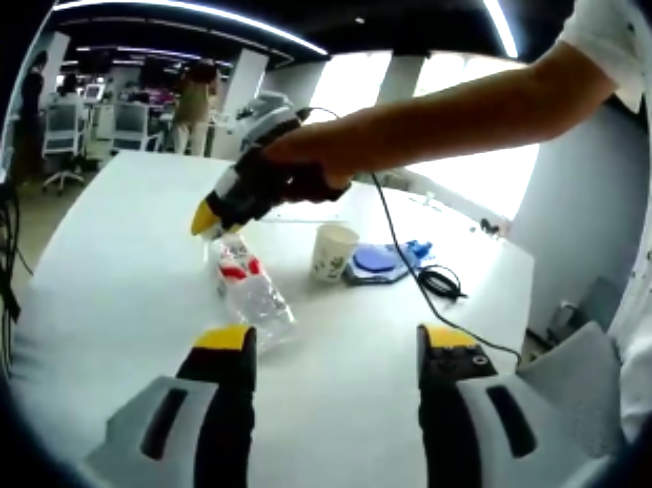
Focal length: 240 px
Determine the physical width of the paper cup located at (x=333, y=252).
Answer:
58 millimeters
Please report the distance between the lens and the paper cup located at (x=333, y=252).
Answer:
359 millimeters
